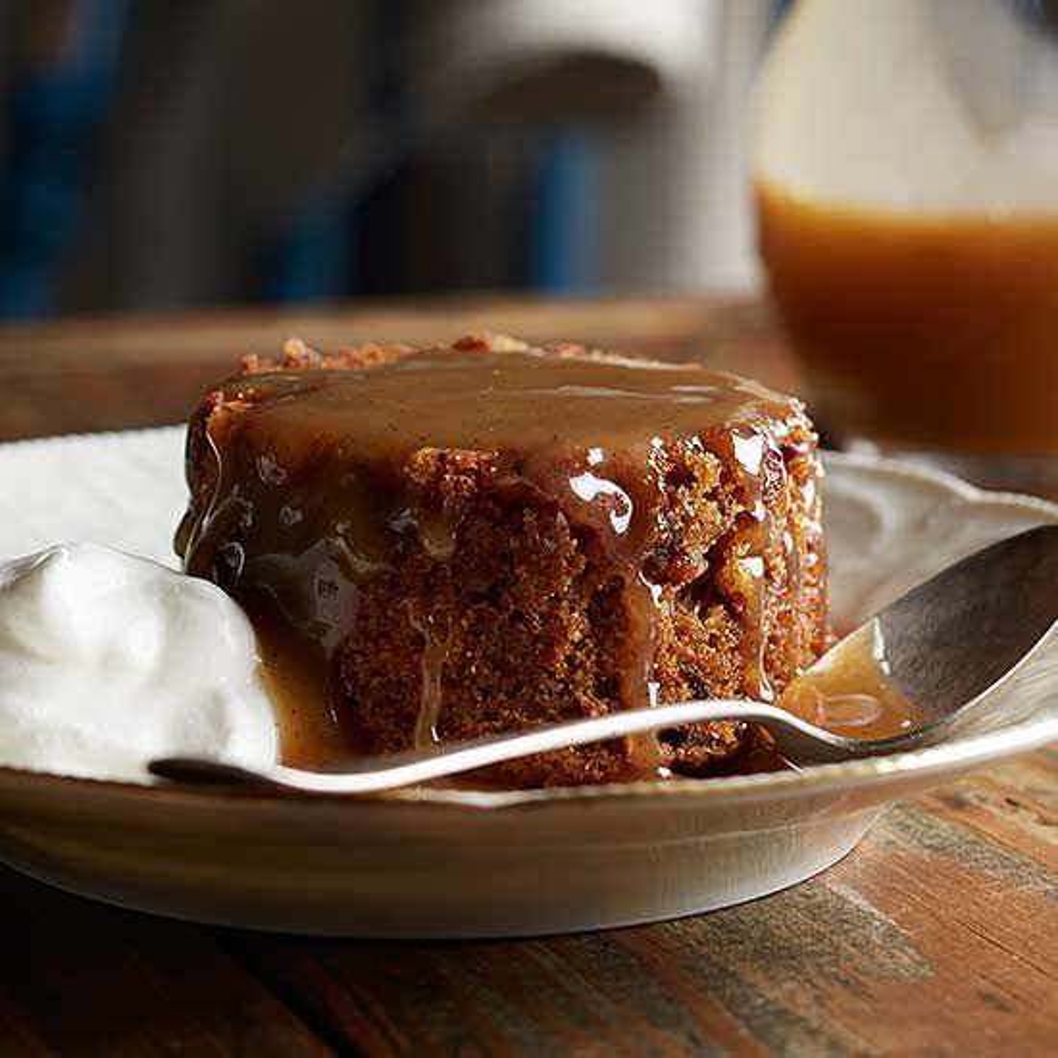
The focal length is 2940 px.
The round cake slice length? 78 mm
how far away is the round cake slice from the camera in this shot 350 mm
